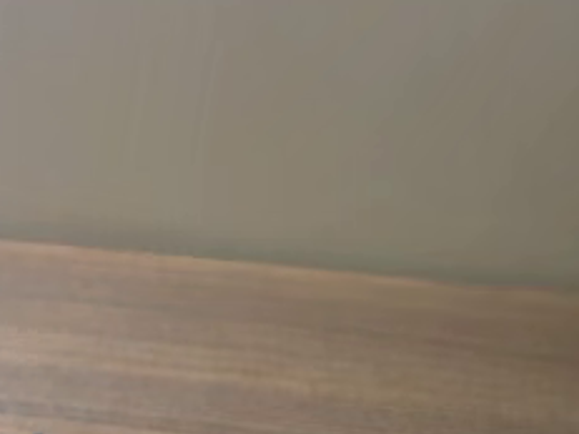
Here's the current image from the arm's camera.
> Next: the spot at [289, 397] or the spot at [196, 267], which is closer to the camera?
The spot at [289, 397].
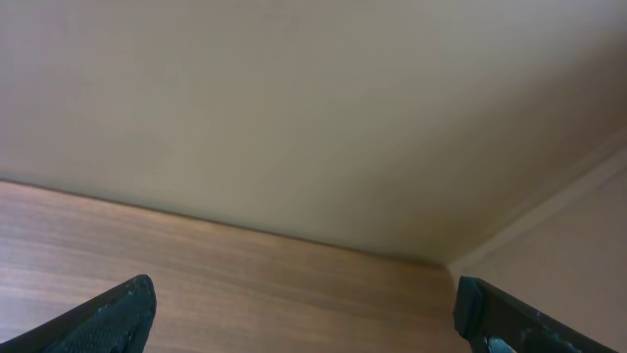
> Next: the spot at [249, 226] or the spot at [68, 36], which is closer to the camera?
The spot at [68, 36].
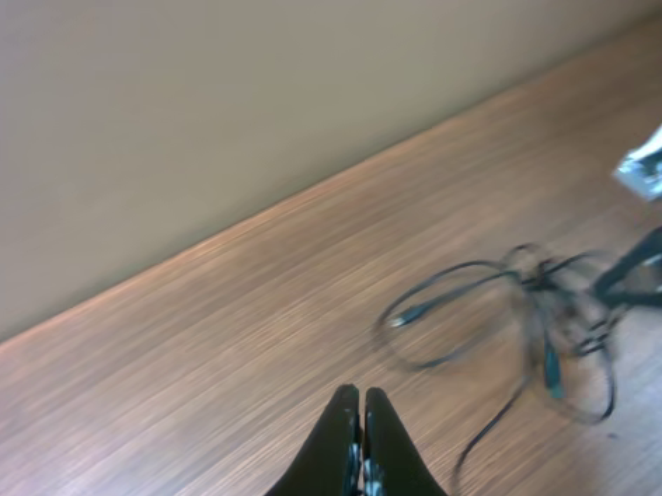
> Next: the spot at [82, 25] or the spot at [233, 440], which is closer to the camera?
The spot at [82, 25].
